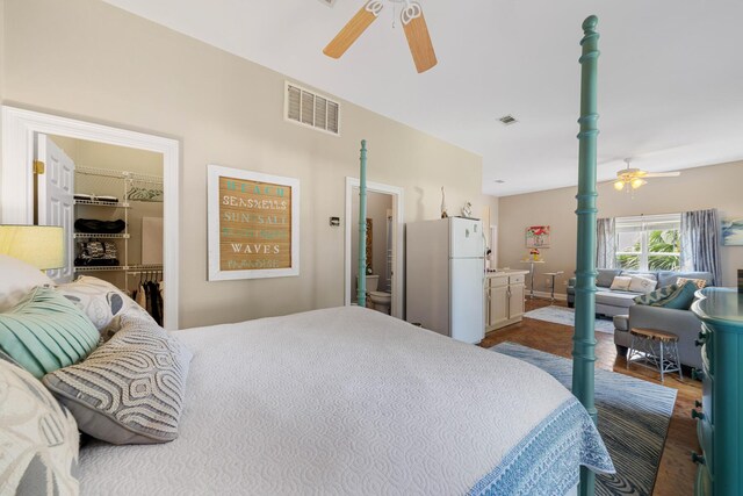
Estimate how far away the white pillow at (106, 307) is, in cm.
102.2
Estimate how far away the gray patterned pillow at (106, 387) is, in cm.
62.6
